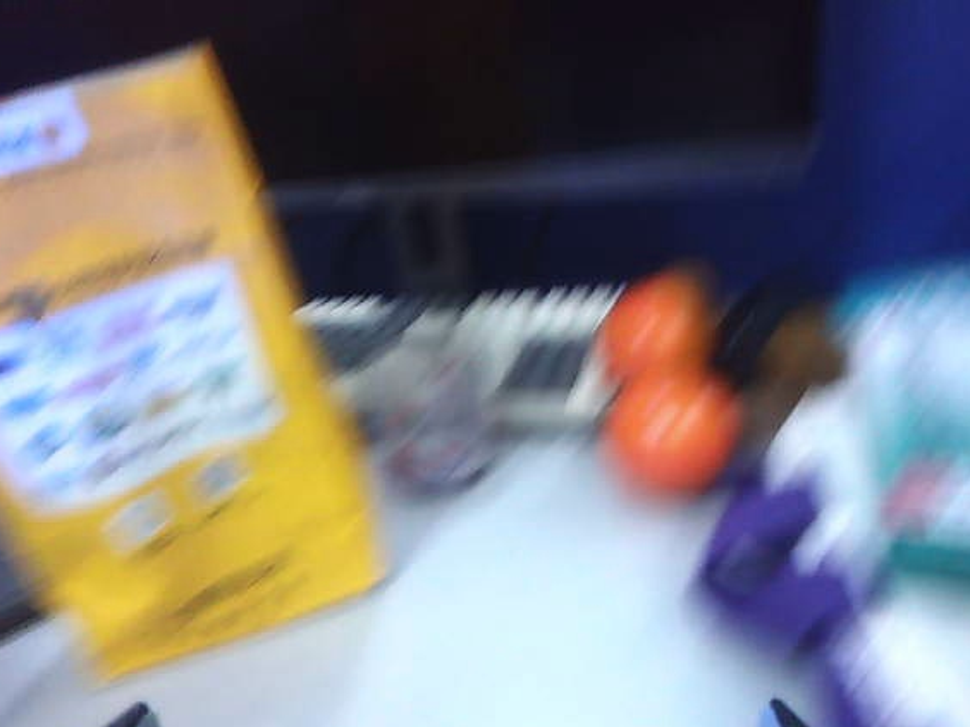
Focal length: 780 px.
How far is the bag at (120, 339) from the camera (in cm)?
37.3
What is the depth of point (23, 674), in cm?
43.1
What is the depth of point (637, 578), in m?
0.44
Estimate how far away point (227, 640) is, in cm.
42.8
